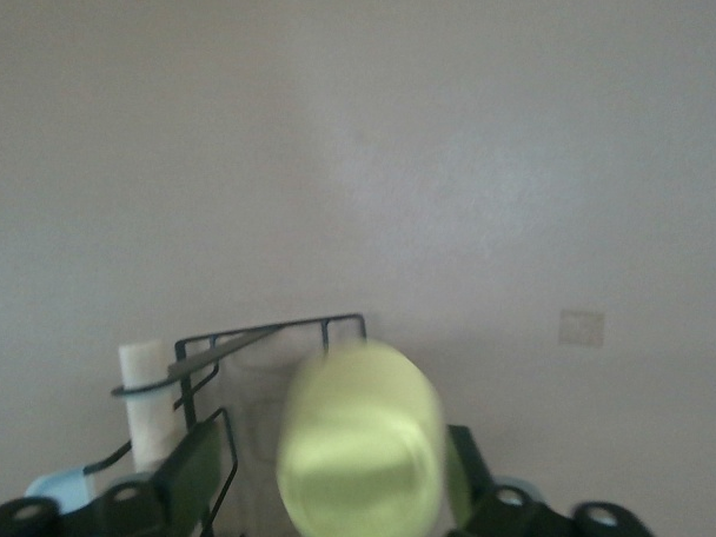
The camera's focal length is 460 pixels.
For the log: distance between the yellow cup at pixel column 360, row 450 and point column 423, row 279 in inches? A rough figure will do. Digits only.
7

delta depth point column 266, row 315 vs the yellow cup at pixel column 360, row 450 in inches? A rough figure will do. Digits only.
7

How far from the camera would you say point column 329, row 392 is in inches? A rough figure will do. Digits only.
6

How far does the camera sit from point column 690, row 45 in inches? A rough figure will do. Digits only.
12

Is point column 588, row 369 less than 6 inches out from the lens? Reply YES or NO.
NO.

How far from the camera would you say point column 363, row 455 is in inches? A rough figure will do. Digits only.
5

How far away from the viewer does point column 654, row 373 sit in inches? A rough figure will do. Digits only.
12

